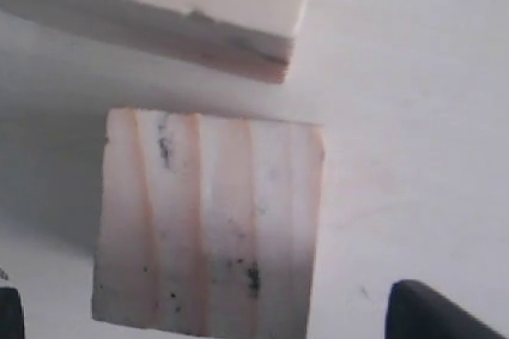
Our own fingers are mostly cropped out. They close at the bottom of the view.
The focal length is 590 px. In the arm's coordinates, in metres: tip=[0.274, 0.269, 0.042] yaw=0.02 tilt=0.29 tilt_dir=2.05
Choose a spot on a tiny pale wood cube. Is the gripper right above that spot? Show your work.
Tiny pale wood cube: pixel (206, 253)
Going straight down, the gripper lands at: (211, 309)
Gap right in the image ≈ -0.001 m
Gap up in the image ≈ 0.012 m
Image right, in the arm's axes = (cos(yaw), sin(yaw)) = (cos(0.02), sin(0.02)) = (1.000, 0.020)
Image up, in the arm's axes = (-sin(yaw), cos(yaw)) = (-0.020, 1.000)
Move = gap right · image right + gap up · image up = -0.001 · (1.000, 0.020) + 0.012 · (-0.020, 1.000) = (-0.001, 0.012) m
Goal = tip + move = (0.274, 0.269) + (-0.001, 0.012) = (0.273, 0.281) m
Distance to move = √((-0.001)² + 0.012²) = 0.012 m
Lined up (within 0.02 m)? 0.012 < 0.02, so yes
